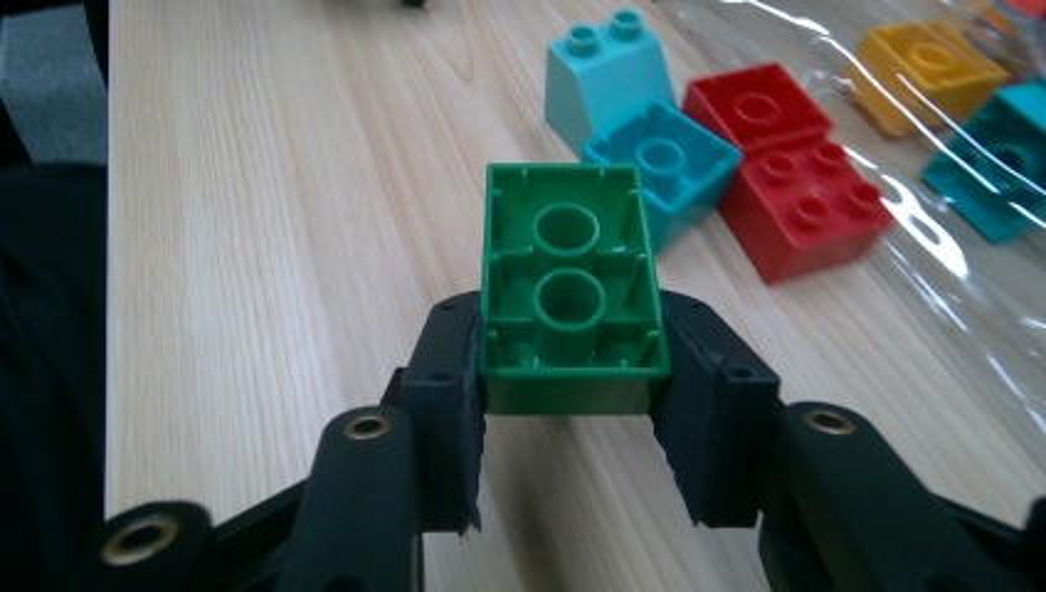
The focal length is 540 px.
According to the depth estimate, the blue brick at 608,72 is 158 mm from the camera.
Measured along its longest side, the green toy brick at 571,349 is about 46 mm.
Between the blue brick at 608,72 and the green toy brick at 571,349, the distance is 104 mm.
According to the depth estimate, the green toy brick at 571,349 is 88 mm from the camera.
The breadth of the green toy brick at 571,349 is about 30 mm.
